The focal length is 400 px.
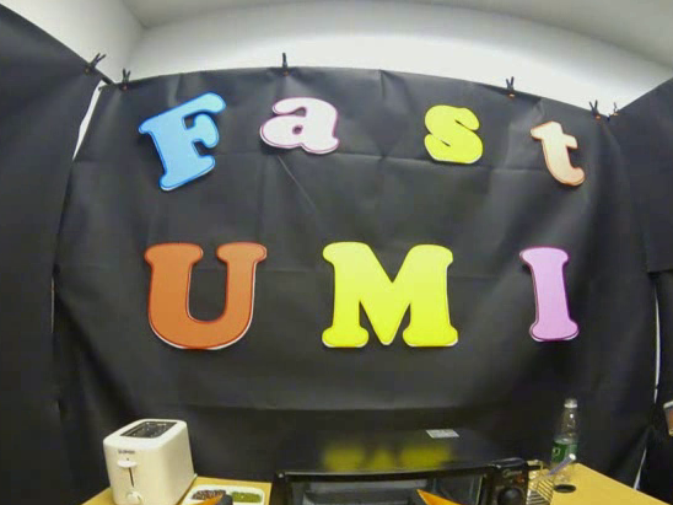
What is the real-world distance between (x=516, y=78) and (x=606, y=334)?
1.081 metres

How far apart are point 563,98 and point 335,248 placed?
3.829 feet

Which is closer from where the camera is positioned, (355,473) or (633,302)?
(355,473)

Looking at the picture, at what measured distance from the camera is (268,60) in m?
1.180

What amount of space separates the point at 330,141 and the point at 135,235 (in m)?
0.591

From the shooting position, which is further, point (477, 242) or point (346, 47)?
point (346, 47)

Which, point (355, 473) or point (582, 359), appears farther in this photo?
point (582, 359)

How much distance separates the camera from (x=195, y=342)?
85.6 cm

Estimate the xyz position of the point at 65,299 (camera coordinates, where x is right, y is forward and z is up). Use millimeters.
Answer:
(-680, 814, -95)

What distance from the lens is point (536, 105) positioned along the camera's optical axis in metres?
1.203

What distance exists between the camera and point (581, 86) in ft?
4.264

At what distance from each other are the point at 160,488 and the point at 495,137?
4.346ft

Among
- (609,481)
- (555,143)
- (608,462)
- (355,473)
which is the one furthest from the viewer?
(555,143)

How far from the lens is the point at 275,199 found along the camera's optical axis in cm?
99.0

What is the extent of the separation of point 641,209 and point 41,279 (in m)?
1.720

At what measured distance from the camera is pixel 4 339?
0.618 meters

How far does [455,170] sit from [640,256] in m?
0.642

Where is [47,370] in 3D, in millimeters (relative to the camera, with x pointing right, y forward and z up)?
(-704, 720, -280)

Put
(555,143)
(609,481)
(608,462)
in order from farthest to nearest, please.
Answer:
(555,143)
(608,462)
(609,481)

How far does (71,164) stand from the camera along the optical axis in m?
0.901

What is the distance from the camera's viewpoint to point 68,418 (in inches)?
28.82

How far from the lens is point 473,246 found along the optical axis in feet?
3.228

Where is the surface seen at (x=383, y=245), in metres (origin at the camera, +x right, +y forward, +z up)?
(0.116, 0.968, 0.023)
